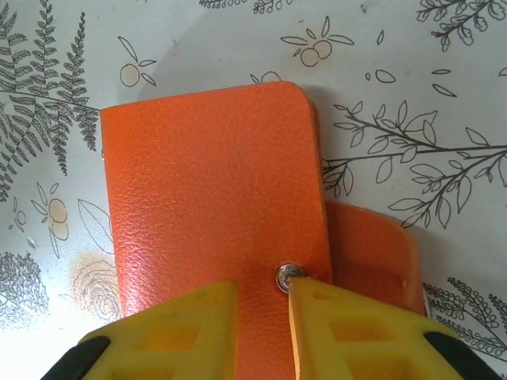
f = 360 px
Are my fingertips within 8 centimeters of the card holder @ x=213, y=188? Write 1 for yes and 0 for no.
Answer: 1
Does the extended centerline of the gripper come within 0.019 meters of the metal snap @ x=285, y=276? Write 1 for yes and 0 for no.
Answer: 1
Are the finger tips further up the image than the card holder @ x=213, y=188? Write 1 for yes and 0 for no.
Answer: 0
